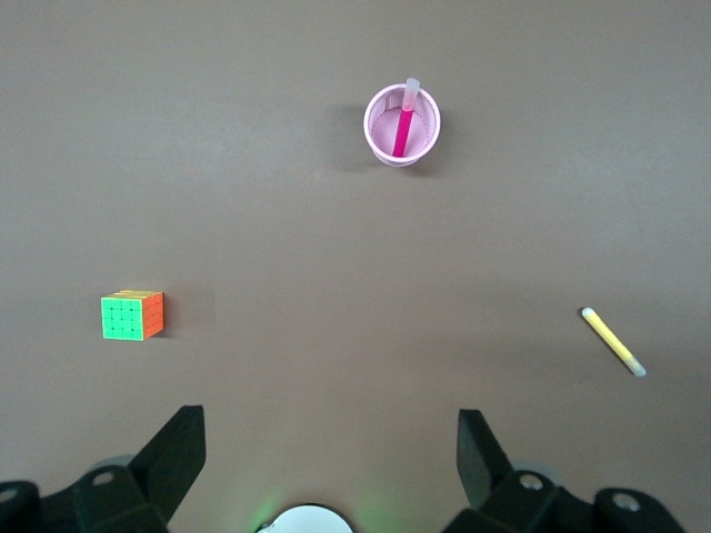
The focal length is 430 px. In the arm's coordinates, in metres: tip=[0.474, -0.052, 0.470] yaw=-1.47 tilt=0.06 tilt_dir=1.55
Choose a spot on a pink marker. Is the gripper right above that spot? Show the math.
Pink marker: pixel (413, 86)
Going straight down, the gripper lands at: (372, 287)
Gap right in the image ≈ 0.054 m
Gap up in the image ≈ 0.245 m
Image right, in the arm's axes = (cos(yaw), sin(yaw)) = (cos(-1.47), sin(-1.47)) = (0.101, -0.995)
Image up, in the arm's axes = (-sin(yaw), cos(yaw)) = (0.995, 0.101)
Move = gap right * image right + gap up * image up = 0.054 * (0.101, -0.995) + 0.245 * (0.995, 0.101) = (0.249, -0.029) m
Goal = tip + move = (0.474, -0.052) + (0.249, -0.029) = (0.723, -0.081) m
Distance to move = sqrt(0.249^2 + (-0.029)^2) = 0.251 m
Lined up (within 0.02 m)? 0.251 >= 0.02, so no
